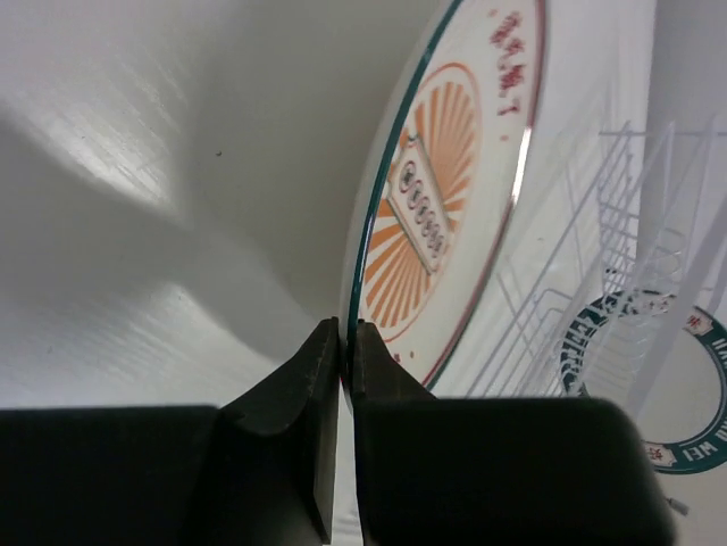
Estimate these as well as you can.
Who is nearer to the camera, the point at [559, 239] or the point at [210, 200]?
the point at [210, 200]
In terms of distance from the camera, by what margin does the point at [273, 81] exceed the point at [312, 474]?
7.7 centimetres
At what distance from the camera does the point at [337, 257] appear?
19.6 centimetres
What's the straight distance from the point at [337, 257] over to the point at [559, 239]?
27.6 centimetres
